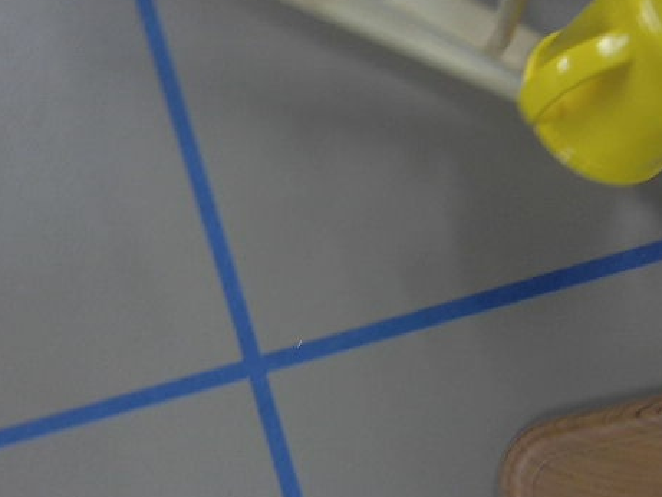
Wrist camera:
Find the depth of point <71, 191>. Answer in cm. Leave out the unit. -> 38
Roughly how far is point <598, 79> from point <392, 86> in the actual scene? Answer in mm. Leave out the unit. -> 129
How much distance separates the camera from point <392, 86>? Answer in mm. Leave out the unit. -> 349
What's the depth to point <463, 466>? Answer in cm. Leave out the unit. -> 34
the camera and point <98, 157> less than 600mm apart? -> Yes.
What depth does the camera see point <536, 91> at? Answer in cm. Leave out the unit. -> 24
